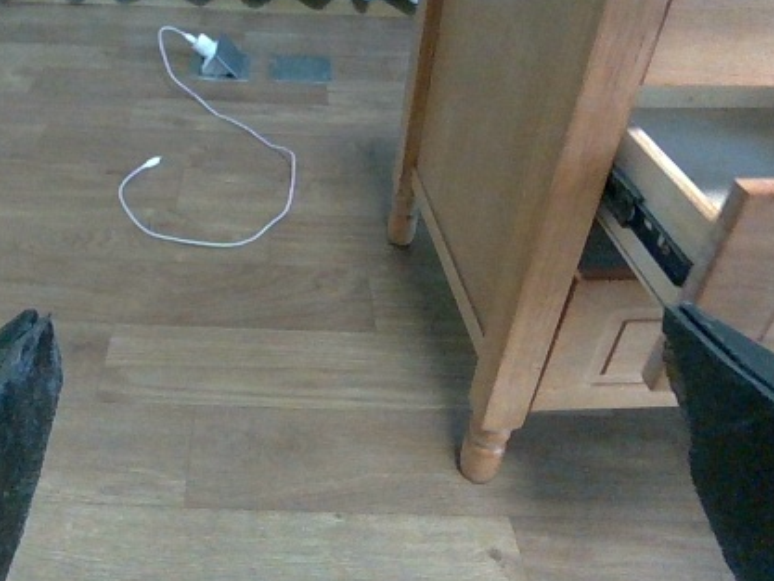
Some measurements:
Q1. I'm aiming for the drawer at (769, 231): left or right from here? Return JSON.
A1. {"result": "right"}

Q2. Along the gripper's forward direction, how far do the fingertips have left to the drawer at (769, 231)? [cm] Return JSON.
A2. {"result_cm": 23.3}

